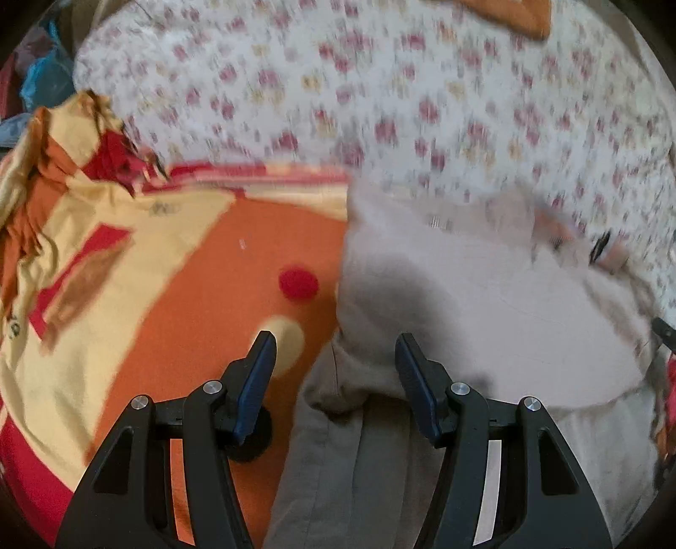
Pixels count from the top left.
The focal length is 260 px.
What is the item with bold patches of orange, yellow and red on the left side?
It is a brightly coloured patterned cloth, perhaps a blanket or towel.
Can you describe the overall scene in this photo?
Several fabrics are spread out beneath a pair of black gripper jaws. A plain pale grey cloth lies on the right, beside a bright orange, yellow and red patterned cloth on the left. Behind them is a white fabric printed with small flowers.
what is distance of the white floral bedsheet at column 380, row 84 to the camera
It's about 0.237 m away.
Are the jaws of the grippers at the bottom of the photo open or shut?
The gripper jaws are open.
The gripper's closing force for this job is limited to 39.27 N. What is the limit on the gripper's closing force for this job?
The closing force is limited to 39.27 N.
